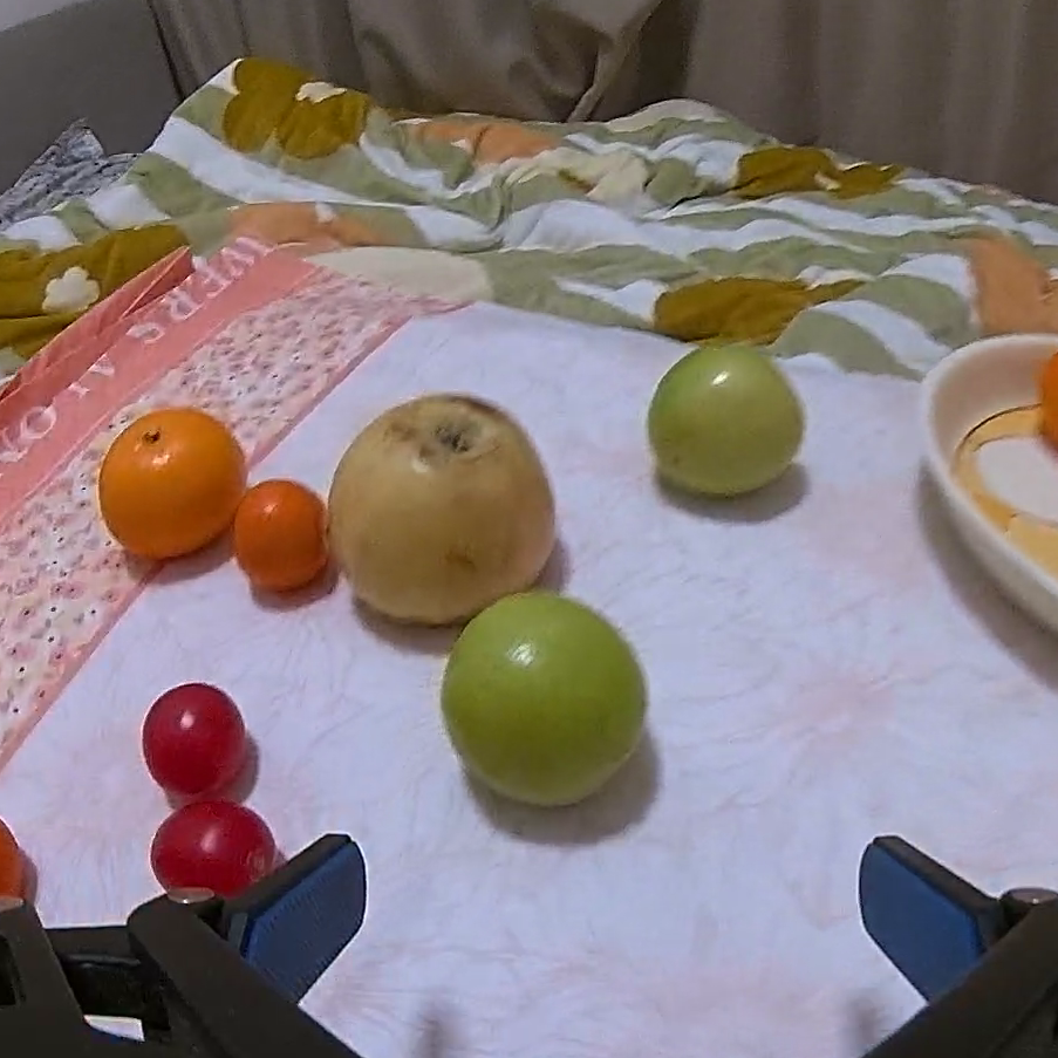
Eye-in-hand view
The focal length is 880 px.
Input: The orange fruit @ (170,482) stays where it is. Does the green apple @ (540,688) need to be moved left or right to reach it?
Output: left
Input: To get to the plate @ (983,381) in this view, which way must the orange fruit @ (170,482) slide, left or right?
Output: right
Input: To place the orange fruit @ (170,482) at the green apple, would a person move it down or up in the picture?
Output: down
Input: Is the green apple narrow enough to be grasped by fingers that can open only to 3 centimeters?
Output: nope
